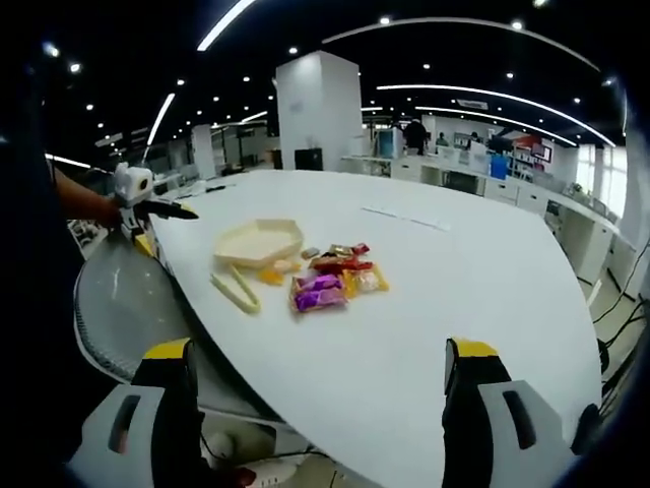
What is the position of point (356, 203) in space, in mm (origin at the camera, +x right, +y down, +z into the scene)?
(130, -160, 757)

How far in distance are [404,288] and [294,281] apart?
0.186 meters

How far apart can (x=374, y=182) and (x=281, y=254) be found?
88.1 centimetres

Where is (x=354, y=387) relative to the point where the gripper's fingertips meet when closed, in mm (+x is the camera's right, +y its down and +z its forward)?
(25, 93, 64)

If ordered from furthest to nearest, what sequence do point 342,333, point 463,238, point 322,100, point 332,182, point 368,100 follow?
point 368,100
point 322,100
point 332,182
point 463,238
point 342,333

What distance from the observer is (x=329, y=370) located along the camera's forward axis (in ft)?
0.706

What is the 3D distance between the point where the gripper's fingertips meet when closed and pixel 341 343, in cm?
13.8

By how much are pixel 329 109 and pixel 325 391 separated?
336.7 cm

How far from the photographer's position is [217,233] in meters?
0.592

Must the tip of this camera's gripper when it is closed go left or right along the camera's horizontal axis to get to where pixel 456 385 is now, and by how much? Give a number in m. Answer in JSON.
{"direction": "right", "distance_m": 0.042}

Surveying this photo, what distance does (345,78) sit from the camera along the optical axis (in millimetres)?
2702

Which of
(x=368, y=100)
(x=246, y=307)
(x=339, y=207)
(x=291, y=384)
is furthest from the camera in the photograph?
(x=368, y=100)

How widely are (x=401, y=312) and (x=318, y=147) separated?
3.097 meters

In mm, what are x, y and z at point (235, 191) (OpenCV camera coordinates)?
(-497, -329, 1150)

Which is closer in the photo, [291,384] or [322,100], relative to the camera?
[291,384]

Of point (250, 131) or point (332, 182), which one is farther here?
point (250, 131)

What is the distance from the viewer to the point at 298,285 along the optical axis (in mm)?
344

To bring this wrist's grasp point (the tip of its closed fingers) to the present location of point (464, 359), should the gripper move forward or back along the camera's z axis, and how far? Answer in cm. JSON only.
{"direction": "back", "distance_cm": 5.9}

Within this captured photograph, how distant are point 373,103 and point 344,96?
3170mm

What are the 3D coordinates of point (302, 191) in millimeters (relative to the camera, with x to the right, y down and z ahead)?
(-87, -265, 979)

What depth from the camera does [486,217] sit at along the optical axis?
617mm

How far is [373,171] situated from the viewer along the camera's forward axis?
3.517 meters

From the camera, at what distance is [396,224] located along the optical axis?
1.888 ft

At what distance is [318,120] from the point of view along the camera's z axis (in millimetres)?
2761

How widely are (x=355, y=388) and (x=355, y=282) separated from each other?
175 mm

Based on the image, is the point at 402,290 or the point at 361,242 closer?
the point at 402,290

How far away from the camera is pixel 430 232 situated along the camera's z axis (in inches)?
20.49
